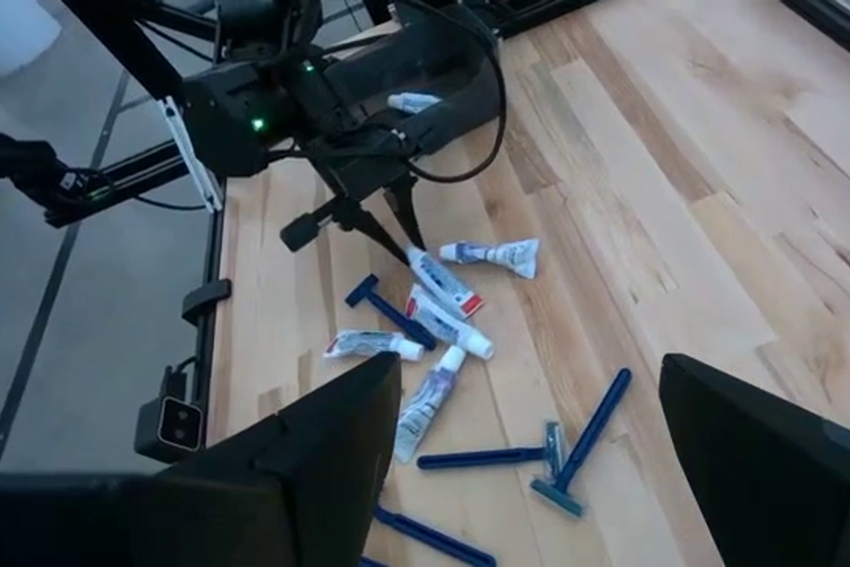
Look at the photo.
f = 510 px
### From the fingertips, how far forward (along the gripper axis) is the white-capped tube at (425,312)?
Approx. 337 millimetres.

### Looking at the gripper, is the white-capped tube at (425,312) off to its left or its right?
Pretty sure it's left.

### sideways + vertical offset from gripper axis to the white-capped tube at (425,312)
The gripper should go 65 millimetres to the left and 133 millimetres down.

